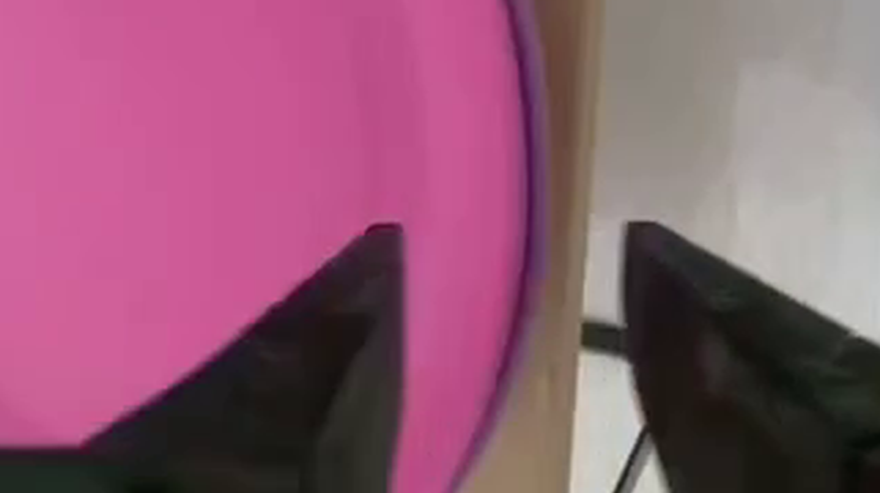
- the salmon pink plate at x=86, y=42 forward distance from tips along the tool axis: 84 millimetres
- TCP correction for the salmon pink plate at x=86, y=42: 84 millimetres left; 8 millimetres up
